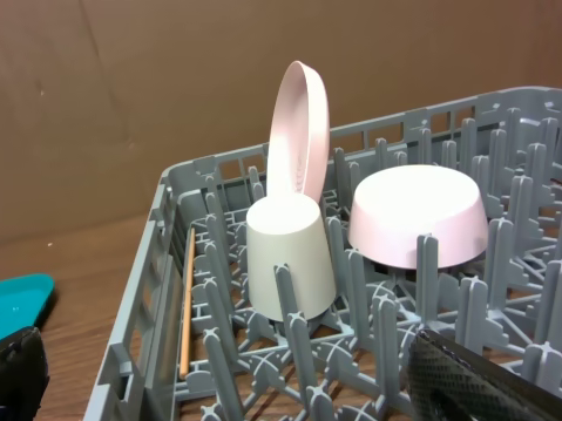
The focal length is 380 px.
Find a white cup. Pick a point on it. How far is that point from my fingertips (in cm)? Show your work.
Where the fingertips would meet: pixel (224, 349), depth ≈ 9.5 cm
White cup: pixel (288, 240), depth ≈ 27.3 cm
Forward = object depth - fingertip depth = 27.3 - 9.5 = 17.8 cm
Right of the fingertips ≈ 4.5 cm
Down from the fingertips ≈ -1.2 cm
Distance = √(forward² + right² + down²) = √(17.8² + 4.5² + (-1.2)²) = 18.4 cm
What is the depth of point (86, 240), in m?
0.603
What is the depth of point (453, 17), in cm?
52.2
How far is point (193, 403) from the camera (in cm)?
28.7
